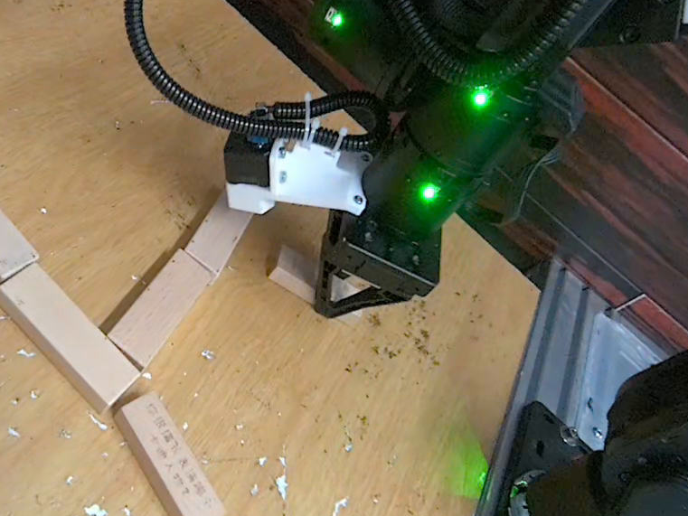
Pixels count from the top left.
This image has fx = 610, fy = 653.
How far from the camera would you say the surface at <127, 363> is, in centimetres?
33.1 cm.
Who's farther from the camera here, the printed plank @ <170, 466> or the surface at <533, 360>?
The surface at <533, 360>.
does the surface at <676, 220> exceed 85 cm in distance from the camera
No.
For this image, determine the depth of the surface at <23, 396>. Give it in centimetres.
29.3 cm.
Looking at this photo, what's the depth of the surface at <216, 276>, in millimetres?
413 mm.
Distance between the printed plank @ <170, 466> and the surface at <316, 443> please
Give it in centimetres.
11.5 cm.
